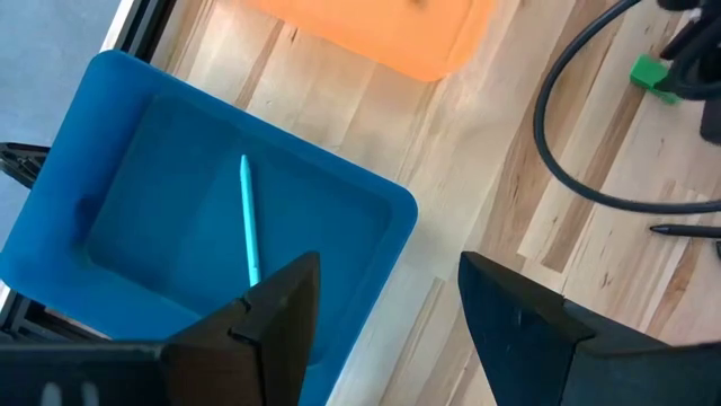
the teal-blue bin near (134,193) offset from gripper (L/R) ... left: 21.3 cm
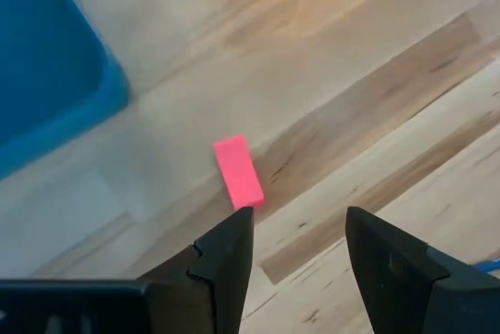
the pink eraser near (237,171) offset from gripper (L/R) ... left: 3.7 cm
